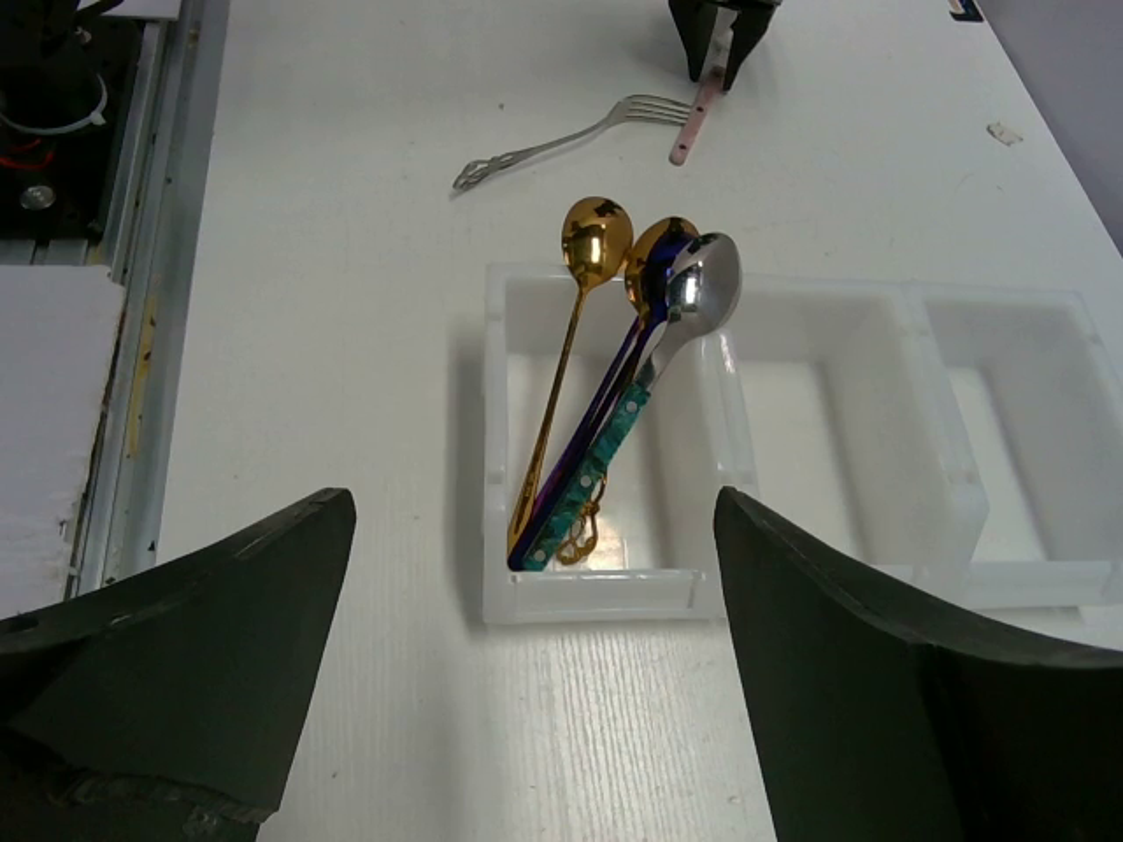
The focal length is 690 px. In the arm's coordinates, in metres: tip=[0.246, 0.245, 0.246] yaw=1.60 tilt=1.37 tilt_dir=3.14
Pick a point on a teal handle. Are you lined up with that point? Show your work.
Teal handle: at (590, 472)
Spot straight below the gripper: (480, 669)
Gap right in the picture ≈ 0.050 m
Gap up in the picture ≈ 0.094 m
Picture right, in the arm's axes = (cos(yaw), sin(yaw)) = (cos(1.60), sin(1.60)) = (-0.029, 1.000)
Picture up, in the arm's axes = (-sin(yaw), cos(yaw)) = (-1.000, -0.029)
Move = gap right · picture right + gap up · picture up = 0.050 · (-0.029, 1.000) + 0.094 · (-1.000, -0.029) = (-0.095, 0.047) m
Target = tip + move = (0.246, 0.245) + (-0.095, 0.047) = (0.151, 0.292) m
Distance to move = √((-0.095)² + 0.047²) = 0.106 m
Lined up (within 0.02 m)? 0.106 ≥ 0.02, so no
